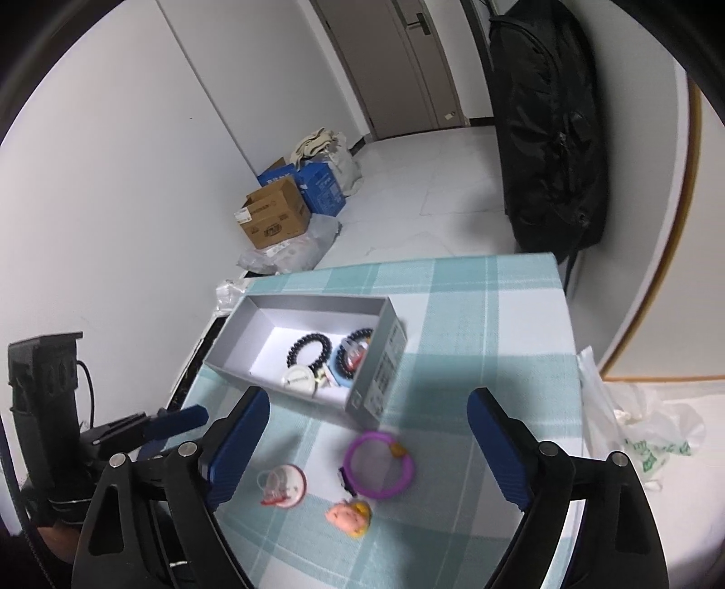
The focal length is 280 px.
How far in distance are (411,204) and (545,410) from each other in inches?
48.65

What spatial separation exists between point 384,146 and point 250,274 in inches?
63.46

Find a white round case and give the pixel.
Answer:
(298,379)

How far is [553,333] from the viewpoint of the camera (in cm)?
20.6

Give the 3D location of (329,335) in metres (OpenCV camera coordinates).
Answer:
(-0.044, 0.024, 0.298)

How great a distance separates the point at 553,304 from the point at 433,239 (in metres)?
0.856

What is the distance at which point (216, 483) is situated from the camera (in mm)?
60

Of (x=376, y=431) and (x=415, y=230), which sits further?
(x=415, y=230)

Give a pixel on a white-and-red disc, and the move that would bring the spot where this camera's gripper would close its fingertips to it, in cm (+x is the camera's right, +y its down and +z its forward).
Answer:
[282,486], offset (-7.7, 11.3, 7.1)

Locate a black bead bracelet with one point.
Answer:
(308, 351)

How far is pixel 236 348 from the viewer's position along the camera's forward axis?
29.0cm

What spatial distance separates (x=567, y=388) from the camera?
0.566ft

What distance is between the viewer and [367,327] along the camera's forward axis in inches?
10.40

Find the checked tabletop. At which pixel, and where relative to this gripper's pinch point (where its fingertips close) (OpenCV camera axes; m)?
(490, 345), offset (0.103, -0.010, 0.097)

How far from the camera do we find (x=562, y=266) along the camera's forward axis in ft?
1.641

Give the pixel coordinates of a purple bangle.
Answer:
[379, 465]

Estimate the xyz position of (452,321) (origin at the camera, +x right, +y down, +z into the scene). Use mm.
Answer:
(79, 7, 258)

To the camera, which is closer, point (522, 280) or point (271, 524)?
point (271, 524)

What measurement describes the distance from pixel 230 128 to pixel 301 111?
642 millimetres

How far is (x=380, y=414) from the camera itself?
21.6 cm

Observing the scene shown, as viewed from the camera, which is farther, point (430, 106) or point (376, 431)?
point (430, 106)

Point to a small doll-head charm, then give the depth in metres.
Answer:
(350, 517), 0.155 metres

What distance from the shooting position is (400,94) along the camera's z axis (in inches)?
70.52
